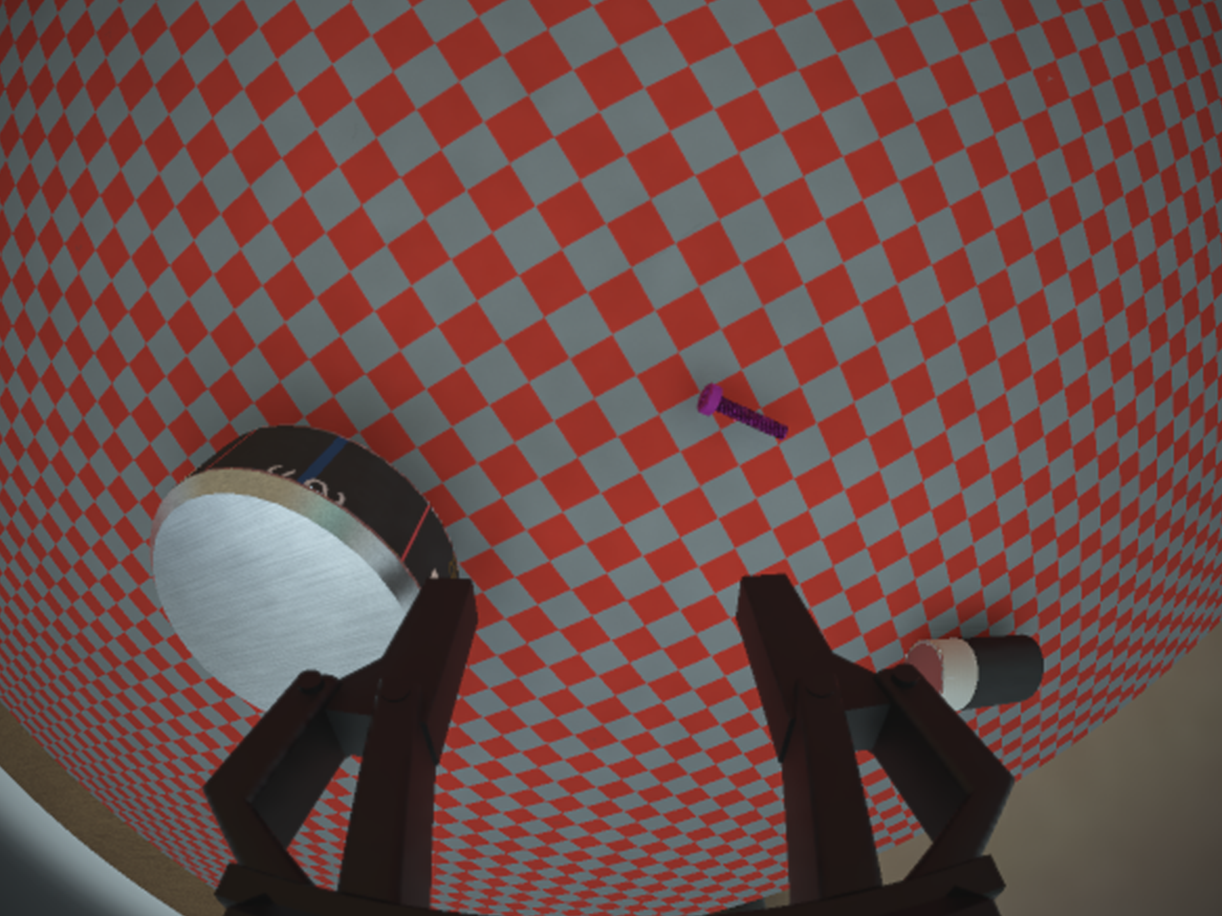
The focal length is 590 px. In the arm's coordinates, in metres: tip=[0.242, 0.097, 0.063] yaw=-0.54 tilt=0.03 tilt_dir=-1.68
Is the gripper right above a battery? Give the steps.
Battery: pixel (979, 669)
Where the gripper would land: (603, 509)
Offset right in the image ≈ 0.122 m
Offset up in the image ≈ -0.058 m
Image right, in the arm's axes = (cos(yaw), sin(yaw)) = (cos(-0.54), sin(-0.54)) = (0.858, -0.514)
Image up, in the arm's axes = (-sin(yaw), cos(yaw)) = (0.514, 0.858)
Move = offset right × image right + offset up × image up = 0.122 × (0.858, -0.514) + (-0.058) × (0.514, 0.858) = (0.075, -0.112) m
Goal = tip + move = (0.242, 0.097) + (0.075, -0.112) = (0.317, -0.015) m
Distance to move = √(0.075² + (-0.112)²) = 0.135 m
Lined up (within 0.02 m)? 0.135 ≥ 0.02, so no
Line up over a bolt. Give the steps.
Bolt: pixel (738, 411)
Where the gripper would land: (603, 509)
Offset right in the image ≈ 0.032 m
Offset up in the image ≈ 0.028 m
Image right, in the arm's axes = (cos(yaw), sin(yaw)) = (cos(-0.54), sin(-0.54)) = (0.858, -0.514)
Image up, in the arm's axes = (-sin(yaw), cos(yaw)) = (0.514, 0.858)
Move = offset right × image right + offset up × image up = 0.032 × (0.858, -0.514) + 0.028 × (0.514, 0.858) = (0.042, 0.008) m
Goal = tip + move = (0.242, 0.097) + (0.042, 0.008) = (0.284, 0.105) m
Distance to move = √(0.042² + 0.008²) = 0.043 m
Lined up to begin with (within 0.02 m)? 0.043 ≥ 0.02, so no
